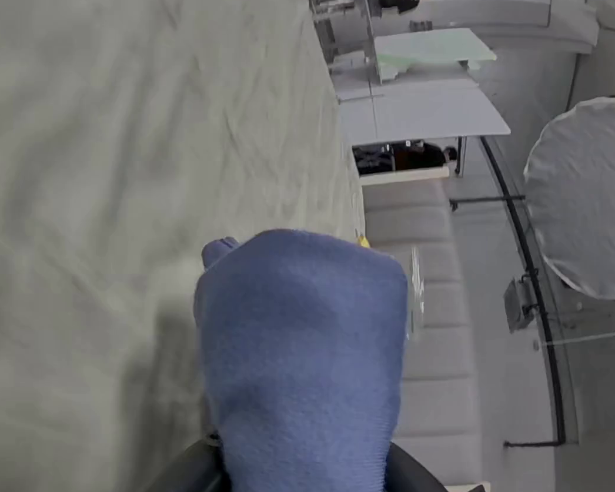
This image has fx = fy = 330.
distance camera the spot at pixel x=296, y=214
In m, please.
Roughly 0.50 meters
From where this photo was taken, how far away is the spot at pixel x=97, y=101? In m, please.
Roughly 0.15 meters
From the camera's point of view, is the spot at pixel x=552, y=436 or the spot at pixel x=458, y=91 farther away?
The spot at pixel x=552, y=436
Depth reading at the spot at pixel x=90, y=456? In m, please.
Roughly 0.12 meters
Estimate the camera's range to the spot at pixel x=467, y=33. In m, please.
Roughly 3.64 meters
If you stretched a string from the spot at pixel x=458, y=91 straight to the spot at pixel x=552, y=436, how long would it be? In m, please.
Roughly 5.69 meters
